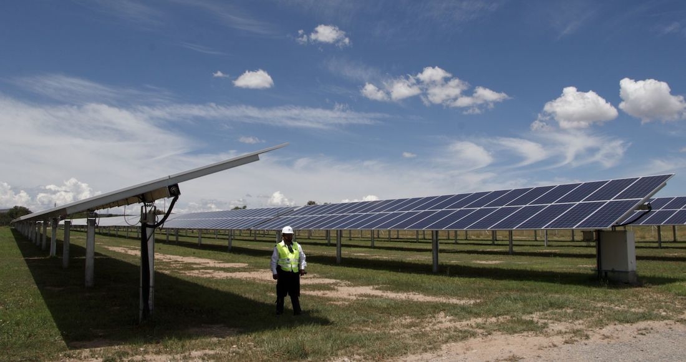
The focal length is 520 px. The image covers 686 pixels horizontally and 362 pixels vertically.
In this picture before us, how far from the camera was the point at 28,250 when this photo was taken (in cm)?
3152

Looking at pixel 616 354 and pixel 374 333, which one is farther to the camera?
pixel 374 333

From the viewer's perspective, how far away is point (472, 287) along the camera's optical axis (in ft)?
49.9

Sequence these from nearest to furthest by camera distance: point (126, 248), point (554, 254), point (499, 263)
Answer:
point (499, 263)
point (554, 254)
point (126, 248)

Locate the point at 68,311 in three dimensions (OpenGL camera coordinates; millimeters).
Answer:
(-5918, -2801, -11250)

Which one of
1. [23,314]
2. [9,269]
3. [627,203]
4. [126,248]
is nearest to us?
[23,314]

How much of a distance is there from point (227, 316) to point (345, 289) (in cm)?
501

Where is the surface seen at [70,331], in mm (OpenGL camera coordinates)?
(-4830, -2661, -9266)

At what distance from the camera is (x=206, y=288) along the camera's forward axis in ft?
50.2

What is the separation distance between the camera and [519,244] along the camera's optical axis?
4225 centimetres

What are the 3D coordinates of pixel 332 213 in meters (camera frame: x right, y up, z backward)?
(-0.65, -1.95, -31.17)

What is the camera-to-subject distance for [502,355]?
25.0ft

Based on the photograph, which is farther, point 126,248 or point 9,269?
point 126,248

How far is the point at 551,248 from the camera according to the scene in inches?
1431

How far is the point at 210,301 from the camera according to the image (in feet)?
41.8

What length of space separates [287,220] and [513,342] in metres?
25.6

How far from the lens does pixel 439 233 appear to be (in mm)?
66438

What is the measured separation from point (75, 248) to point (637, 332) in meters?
34.9

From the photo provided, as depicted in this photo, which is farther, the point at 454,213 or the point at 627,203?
the point at 454,213

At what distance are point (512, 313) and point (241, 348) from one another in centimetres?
593

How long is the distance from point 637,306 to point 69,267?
2003cm

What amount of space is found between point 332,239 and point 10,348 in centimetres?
4671

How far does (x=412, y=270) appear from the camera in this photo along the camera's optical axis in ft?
68.6
